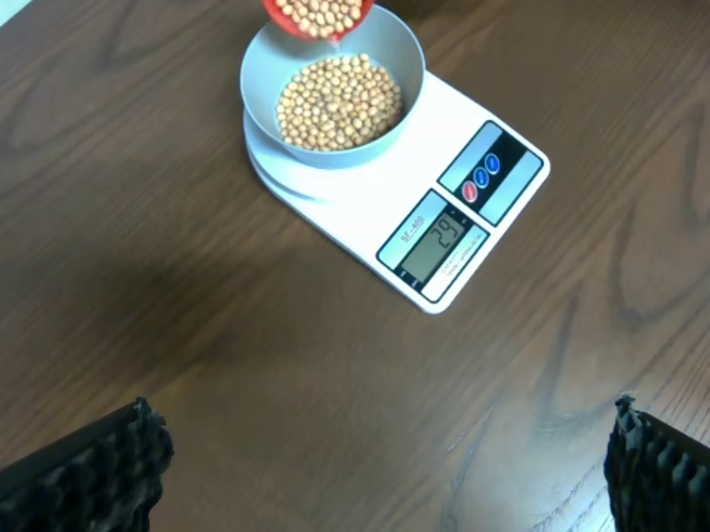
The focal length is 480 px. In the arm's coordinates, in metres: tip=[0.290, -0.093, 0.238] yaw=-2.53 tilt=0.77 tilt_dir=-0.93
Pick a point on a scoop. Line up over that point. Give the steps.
Scoop: at (289, 24)
Where the gripper would land: (397, 425)
Gap right in the image ~ -0.066 m
Gap up in the image ~ 0.232 m
Image right, in the arm's axes = (cos(yaw), sin(yaw)) = (cos(-2.53), sin(-2.53)) = (-0.819, -0.574)
Image up, in the arm's axes = (-sin(yaw), cos(yaw)) = (0.574, -0.819)
Move = gap right * image right + gap up * image up = -0.066 * (-0.819, -0.574) + 0.232 * (0.574, -0.819) = (0.187, -0.152) m
Goal = tip + move = (0.290, -0.093) + (0.187, -0.152) = (0.477, -0.245) m
Distance to move = sqrt(0.187**2 + (-0.152)**2) = 0.241 m
Lined up before moving (within 0.02 m)? 0.241 >= 0.02, so no
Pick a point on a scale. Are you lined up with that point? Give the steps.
Scale: at (418, 209)
Where the gripper would land: (397, 425)
Gap right in the image ~ 0.015 m
Gap up in the image ~ 0.148 m
Image right, in the arm's axes = (cos(yaw), sin(yaw)) = (cos(-2.53), sin(-2.53)) = (-0.819, -0.574)
Image up, in the arm's axes = (-sin(yaw), cos(yaw)) = (0.574, -0.819)
Move = gap right * image right + gap up * image up = 0.015 * (-0.819, -0.574) + 0.148 * (0.574, -0.819) = (0.073, -0.130) m
Goal = tip + move = (0.290, -0.093) + (0.073, -0.130) = (0.363, -0.223) m
Distance to move = sqrt(0.073**2 + (-0.130)**2) = 0.149 m
Lined up (within 0.02 m)? 0.149 >= 0.02, so no
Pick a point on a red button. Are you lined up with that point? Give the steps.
Red button: at (470, 193)
Where the gripper would land: (397, 425)
Gap right in the image ~ 0.053 m
Gap up in the image ~ 0.163 m
Image right, in the arm's axes = (cos(yaw), sin(yaw)) = (cos(-2.53), sin(-2.53)) = (-0.819, -0.574)
Image up, in the arm's axes = (-sin(yaw), cos(yaw)) = (0.574, -0.819)
Move = gap right * image right + gap up * image up = 0.053 * (-0.819, -0.574) + 0.163 * (0.574, -0.819) = (0.050, -0.164) m
Goal = tip + move = (0.290, -0.093) + (0.050, -0.164) = (0.340, -0.257) m
Distance to move = sqrt(0.050**2 + (-0.164)**2) = 0.171 m
Lined up (within 0.02 m)? 0.171 >= 0.02, so no
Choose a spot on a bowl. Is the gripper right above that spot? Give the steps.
Bowl: at (279, 54)
Where the gripper would land: (397, 425)
Gap right in the image ~ -0.084 m
Gap up in the image ~ 0.247 m
Image right, in the arm's axes = (cos(yaw), sin(yaw)) = (cos(-2.53), sin(-2.53)) = (-0.819, -0.574)
Image up, in the arm's axes = (-sin(yaw), cos(yaw)) = (0.574, -0.819)
Move = gap right * image right + gap up * image up = -0.084 * (-0.819, -0.574) + 0.247 * (0.574, -0.819) = (0.211, -0.154) m
Goal = tip + move = (0.290, -0.093) + (0.211, -0.154) = (0.501, -0.247) m
Distance to move = sqrt(0.211**2 + (-0.154)**2) = 0.261 m
Lined up (within 0.02 m)? 0.261 >= 0.02, so no
